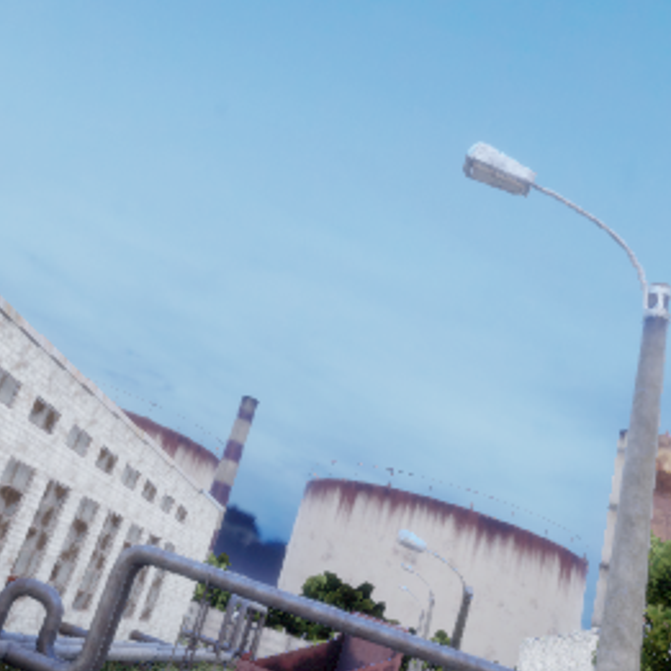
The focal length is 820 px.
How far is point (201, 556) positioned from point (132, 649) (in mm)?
28245

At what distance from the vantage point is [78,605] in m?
47.9

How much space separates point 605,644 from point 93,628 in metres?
22.8

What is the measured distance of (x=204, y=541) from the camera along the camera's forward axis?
69631 mm

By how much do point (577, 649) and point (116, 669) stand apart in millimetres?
21528

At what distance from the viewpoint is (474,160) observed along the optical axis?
10.1m

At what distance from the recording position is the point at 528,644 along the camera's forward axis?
51184 mm

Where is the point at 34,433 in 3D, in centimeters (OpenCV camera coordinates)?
(-1276, 384, 3478)

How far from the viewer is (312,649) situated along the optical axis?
37176 mm

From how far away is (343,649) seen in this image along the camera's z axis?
38.6m

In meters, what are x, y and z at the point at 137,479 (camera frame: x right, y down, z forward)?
(-11.81, 7.99, 49.41)

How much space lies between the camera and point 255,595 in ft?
91.5

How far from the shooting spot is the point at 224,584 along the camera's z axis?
92.0 feet

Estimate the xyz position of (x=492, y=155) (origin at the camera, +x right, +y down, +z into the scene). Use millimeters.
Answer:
(1904, -2289, 10107)

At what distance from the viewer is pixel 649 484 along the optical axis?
8847 mm

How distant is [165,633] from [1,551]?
3273cm

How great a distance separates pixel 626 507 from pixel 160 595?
5661 centimetres
